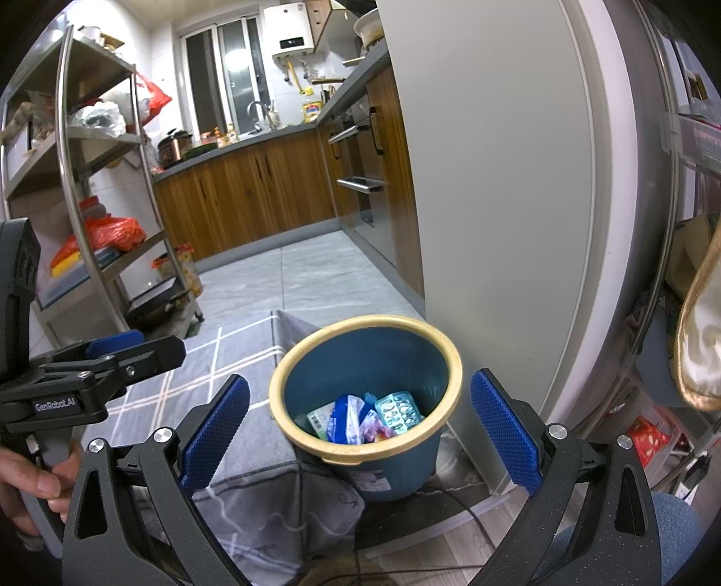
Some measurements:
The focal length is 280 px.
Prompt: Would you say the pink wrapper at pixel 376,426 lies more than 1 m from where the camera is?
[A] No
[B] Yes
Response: A

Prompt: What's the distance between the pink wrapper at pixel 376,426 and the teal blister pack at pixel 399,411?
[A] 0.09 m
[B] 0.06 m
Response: B

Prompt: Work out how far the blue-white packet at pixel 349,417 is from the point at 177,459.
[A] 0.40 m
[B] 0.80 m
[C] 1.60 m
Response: A

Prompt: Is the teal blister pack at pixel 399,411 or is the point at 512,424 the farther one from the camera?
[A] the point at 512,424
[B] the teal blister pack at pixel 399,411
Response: B

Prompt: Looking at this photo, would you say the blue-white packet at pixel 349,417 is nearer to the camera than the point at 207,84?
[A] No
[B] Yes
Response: B

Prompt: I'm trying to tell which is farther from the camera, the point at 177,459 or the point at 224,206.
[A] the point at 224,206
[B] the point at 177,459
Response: A

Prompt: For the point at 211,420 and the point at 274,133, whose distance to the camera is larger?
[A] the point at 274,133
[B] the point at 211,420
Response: A

